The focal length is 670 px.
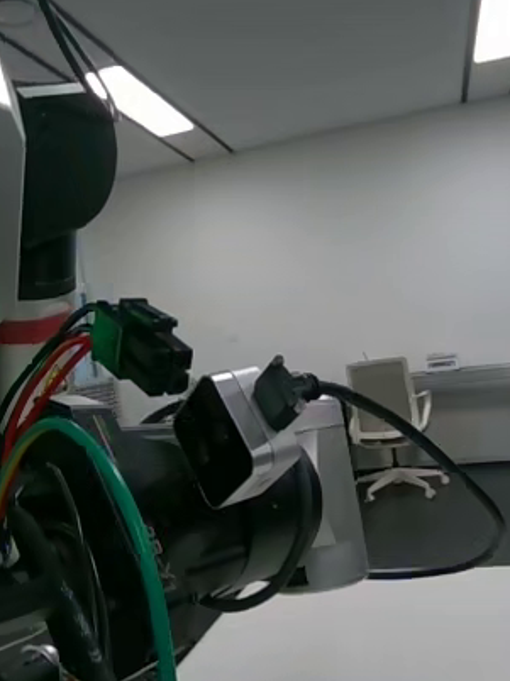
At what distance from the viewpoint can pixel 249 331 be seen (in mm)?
5078

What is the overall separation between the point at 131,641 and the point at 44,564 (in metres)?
0.05

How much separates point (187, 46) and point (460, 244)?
2.24m

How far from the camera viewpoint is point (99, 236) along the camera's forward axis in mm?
5549

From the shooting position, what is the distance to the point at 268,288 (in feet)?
16.62

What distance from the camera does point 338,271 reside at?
4.93 meters

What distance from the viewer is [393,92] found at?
14.825 ft

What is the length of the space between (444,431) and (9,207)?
15.107 feet

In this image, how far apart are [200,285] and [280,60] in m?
1.84

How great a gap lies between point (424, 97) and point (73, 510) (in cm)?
484.4

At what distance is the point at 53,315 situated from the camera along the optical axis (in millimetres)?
506

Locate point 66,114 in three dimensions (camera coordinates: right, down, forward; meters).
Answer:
(-0.123, -0.147, 0.456)

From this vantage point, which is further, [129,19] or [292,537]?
[129,19]

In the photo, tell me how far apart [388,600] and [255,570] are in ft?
2.50

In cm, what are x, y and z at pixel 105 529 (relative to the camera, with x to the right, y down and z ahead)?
(-5.8, 7.4, 25.3)

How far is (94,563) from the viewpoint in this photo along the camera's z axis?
24.9 centimetres

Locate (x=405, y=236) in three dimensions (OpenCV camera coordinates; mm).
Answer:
(1068, -727, 4812)

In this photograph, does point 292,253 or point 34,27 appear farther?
point 292,253

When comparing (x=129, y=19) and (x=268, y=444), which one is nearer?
(x=268, y=444)

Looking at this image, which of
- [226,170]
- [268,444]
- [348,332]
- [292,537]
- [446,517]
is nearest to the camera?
[268,444]

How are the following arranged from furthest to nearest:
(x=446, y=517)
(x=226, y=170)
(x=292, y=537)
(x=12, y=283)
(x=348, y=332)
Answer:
(x=226, y=170), (x=348, y=332), (x=446, y=517), (x=12, y=283), (x=292, y=537)

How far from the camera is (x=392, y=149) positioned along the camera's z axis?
4887mm

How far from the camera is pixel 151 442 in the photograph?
299 millimetres
